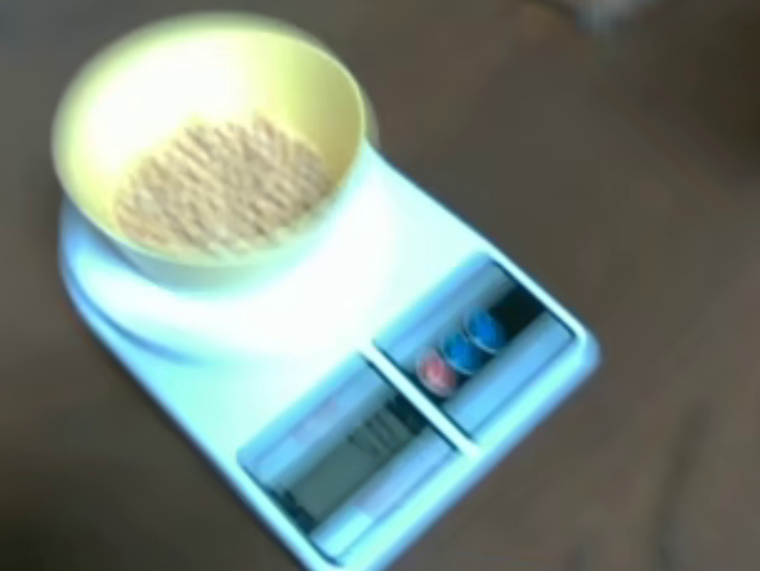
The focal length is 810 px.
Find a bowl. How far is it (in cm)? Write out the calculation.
Pixel: (210, 68)
Opposite edges: (114, 240), (313, 41)
Span in pixels = √((313 - 114)² + (240 - 41)²) = 281 px
Real span ≈ 11.3 cm
Depth = focal length × real span / span in pixels = 810 × 11.3 / 281 = 32.6 cm
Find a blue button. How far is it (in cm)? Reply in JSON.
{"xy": [487, 332], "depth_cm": 33.0}
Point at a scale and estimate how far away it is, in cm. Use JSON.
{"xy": [352, 377], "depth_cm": 32.2}
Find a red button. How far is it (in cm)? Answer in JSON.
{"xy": [437, 372], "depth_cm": 32.3}
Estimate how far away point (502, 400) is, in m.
0.319
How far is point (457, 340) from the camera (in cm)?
32.9
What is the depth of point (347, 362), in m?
0.324
